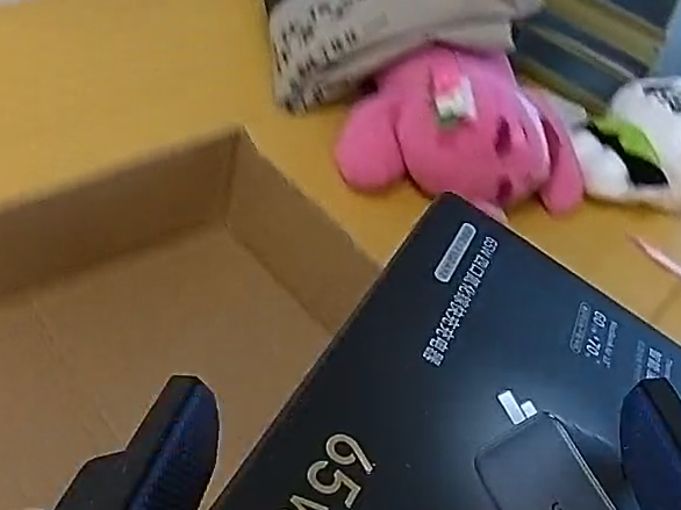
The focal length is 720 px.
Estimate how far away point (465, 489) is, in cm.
10.2
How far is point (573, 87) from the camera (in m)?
0.950
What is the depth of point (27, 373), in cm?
37.5
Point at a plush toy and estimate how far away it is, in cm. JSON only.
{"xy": [444, 120], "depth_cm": 58.6}
